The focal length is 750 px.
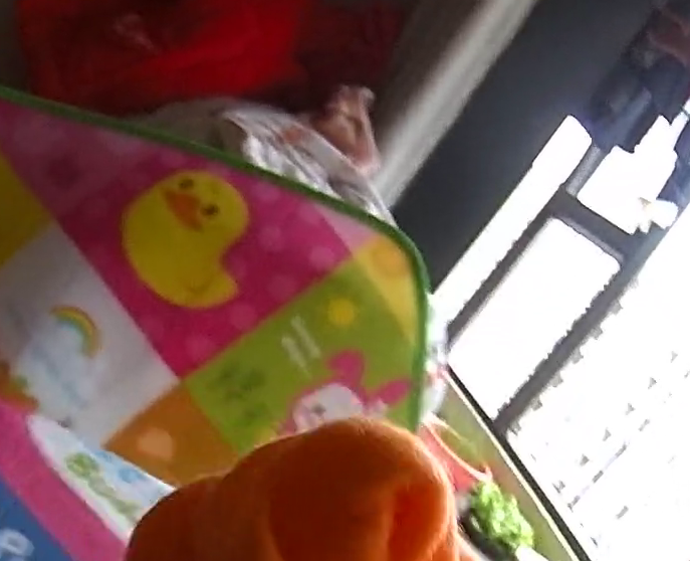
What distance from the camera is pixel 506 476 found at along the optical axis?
2811 mm

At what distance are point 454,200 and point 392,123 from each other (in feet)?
0.875

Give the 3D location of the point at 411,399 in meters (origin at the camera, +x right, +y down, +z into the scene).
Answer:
(0.067, 0.117, 0.746)

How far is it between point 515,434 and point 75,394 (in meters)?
2.710

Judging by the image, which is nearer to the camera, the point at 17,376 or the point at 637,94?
the point at 17,376

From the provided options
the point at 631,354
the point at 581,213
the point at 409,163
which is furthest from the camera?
the point at 581,213

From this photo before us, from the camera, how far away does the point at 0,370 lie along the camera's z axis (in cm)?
59.8

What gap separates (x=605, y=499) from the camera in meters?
2.677

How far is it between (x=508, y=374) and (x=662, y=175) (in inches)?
44.01

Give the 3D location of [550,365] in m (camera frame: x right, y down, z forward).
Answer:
(0.875, 0.327, 3.085)

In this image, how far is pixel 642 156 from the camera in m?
2.954

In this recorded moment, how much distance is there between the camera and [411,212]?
128.1cm

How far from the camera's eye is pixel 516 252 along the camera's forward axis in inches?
141.87

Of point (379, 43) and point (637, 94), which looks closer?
point (379, 43)

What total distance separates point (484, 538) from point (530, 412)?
83.4 cm

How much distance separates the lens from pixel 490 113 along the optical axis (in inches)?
49.36

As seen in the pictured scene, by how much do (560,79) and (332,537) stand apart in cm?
132.5

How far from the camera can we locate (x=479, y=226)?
54.17 inches

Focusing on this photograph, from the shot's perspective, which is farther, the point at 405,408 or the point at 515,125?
the point at 515,125

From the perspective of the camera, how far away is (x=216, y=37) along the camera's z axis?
40.36 inches

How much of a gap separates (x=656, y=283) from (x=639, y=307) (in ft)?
0.410

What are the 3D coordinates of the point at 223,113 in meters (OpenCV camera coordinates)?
(-0.142, -0.209, 0.907)

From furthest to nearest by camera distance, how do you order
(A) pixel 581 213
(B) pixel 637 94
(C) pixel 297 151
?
(A) pixel 581 213 → (B) pixel 637 94 → (C) pixel 297 151
